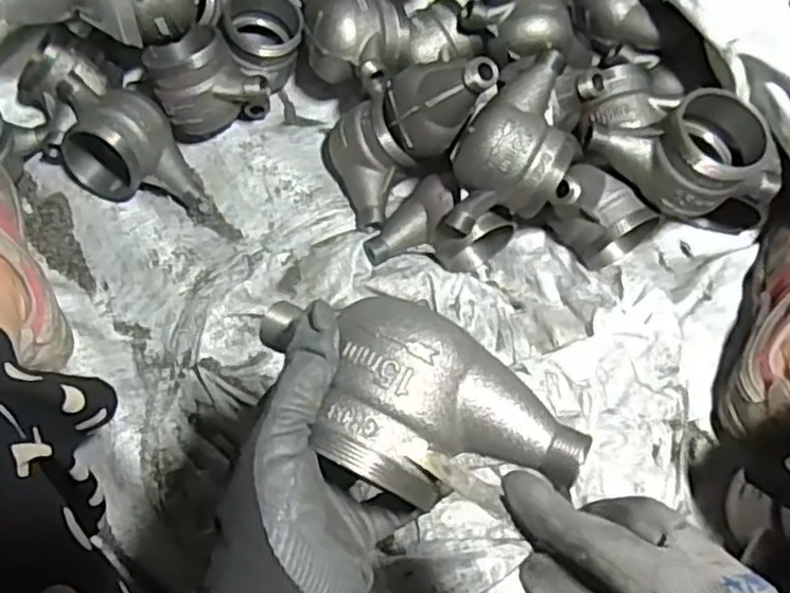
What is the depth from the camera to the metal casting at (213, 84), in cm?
75.4
